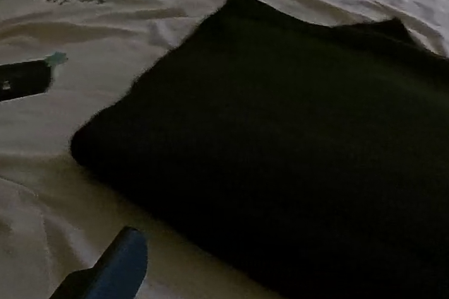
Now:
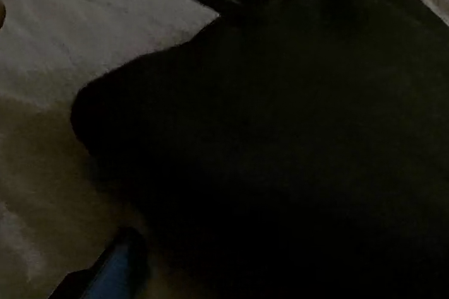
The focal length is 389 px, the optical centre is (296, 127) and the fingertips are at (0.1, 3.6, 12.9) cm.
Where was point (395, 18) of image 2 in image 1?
[265, 32]
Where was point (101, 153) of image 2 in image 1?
[102, 176]
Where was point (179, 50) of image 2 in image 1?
[125, 103]
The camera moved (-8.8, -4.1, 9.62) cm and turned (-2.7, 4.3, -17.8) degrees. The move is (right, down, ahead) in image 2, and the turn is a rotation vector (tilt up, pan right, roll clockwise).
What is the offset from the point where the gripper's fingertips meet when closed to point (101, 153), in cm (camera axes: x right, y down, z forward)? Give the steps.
In image 1: (102, 176)
Lens distortion: too large to triangulate
Depth by eye ≈ 11.9 cm
Right of the camera ≈ -6.6 cm
Down from the camera ≈ 0.9 cm
Offset = (right, down, depth) − fingertips = (-6.6, 0.9, 11.9) − (0.1, 3.6, 12.9) = (-6.7, -2.7, -1.0) cm
Would the fingertips close on that exact spot? no
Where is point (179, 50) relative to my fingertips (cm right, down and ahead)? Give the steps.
In image 1: (125, 103)
Lens distortion: too large to triangulate
Depth by eye ≈ 14.4 cm
Right of the camera ≈ -4.5 cm
Down from the camera ≈ -3.0 cm
Offset = (right, down, depth) − fingertips = (-4.5, -3.0, 14.4) − (0.1, 3.6, 12.9) = (-4.6, -6.6, 1.5) cm
Would the fingertips close on that exact spot? no
